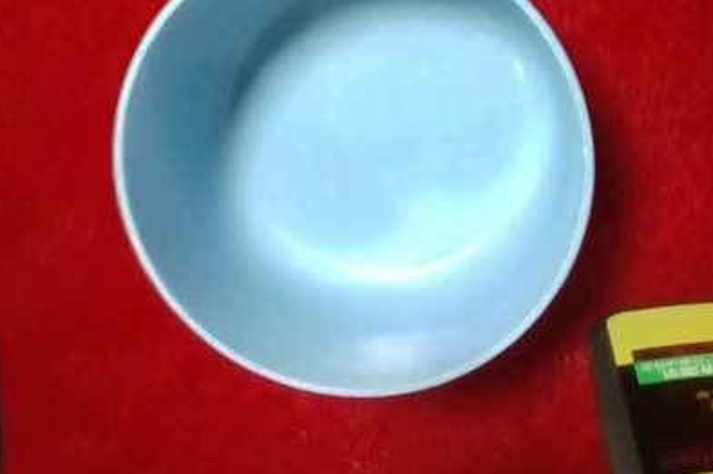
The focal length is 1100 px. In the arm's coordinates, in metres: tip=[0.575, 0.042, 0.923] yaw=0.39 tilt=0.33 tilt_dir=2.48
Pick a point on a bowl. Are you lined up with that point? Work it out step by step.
Bowl: pixel (355, 158)
Going straight down, the gripper lands at: (480, 126)
Error right in the image ≈ -0.034 m
Error up in the image ≈ -0.010 m
Image right, in the arm's axes = (cos(yaw), sin(yaw)) = (cos(0.39), sin(0.39)) = (0.925, 0.380)
Image up, in the arm's axes = (-sin(yaw), cos(yaw)) = (-0.380, 0.925)
Move = error right × image right + error up × image up = -0.034 × (0.925, 0.380) + (-0.010) × (-0.380, 0.925) = (-0.028, -0.022) m
Target = tip + move = (0.575, 0.042) + (-0.028, -0.022) = (0.547, 0.020) m
Distance to move = √((-0.028)² + (-0.022)²) = 0.036 m
Lined up (within 0.02 m)? 0.036 ≥ 0.02, so no
